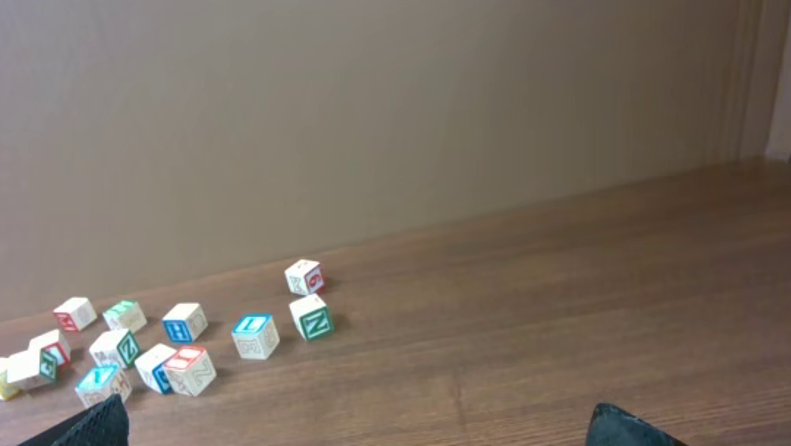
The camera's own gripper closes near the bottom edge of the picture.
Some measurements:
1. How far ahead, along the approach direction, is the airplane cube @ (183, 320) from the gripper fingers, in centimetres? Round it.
34 centimetres
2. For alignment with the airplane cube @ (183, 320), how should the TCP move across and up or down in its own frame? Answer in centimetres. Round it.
Left 18 centimetres, down 20 centimetres
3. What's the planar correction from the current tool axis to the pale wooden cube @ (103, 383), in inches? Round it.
Left 9 inches, down 8 inches
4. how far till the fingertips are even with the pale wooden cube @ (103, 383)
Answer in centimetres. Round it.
25 centimetres
